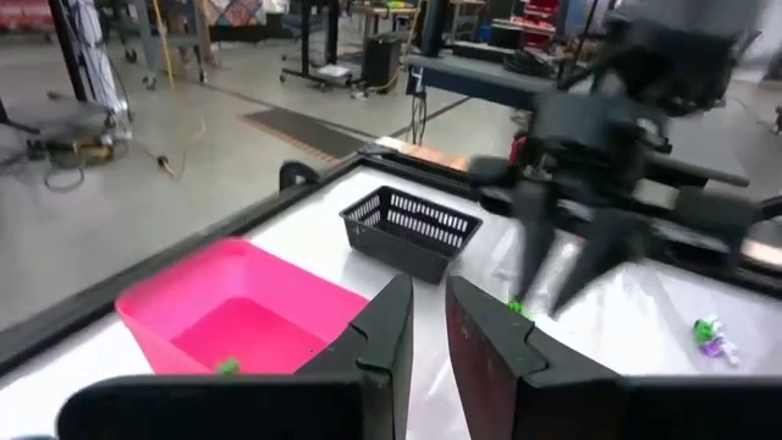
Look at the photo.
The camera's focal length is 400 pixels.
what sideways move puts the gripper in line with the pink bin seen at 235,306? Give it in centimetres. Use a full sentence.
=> In the left-right direction, the pink bin seen at 235,306 is displaced from the claw by 17.6 cm left.
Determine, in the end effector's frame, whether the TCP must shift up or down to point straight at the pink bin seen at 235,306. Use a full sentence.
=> To aim directly at the pink bin seen at 235,306, the end effector must shift, in its own frame, down.
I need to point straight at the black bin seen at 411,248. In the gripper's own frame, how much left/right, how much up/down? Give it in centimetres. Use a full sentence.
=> To line the gripper up with the black bin seen at 411,248 in its own frame, it should move 0.8 cm right and 12.8 cm down.
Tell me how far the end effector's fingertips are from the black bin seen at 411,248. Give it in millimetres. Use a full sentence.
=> The distance from the fingertips to the black bin seen at 411,248 is 348 mm.
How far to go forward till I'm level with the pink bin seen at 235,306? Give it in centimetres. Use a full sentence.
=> Along the tool axis, the pink bin seen at 235,306 sits beyond the tool tip by 25.7 cm.
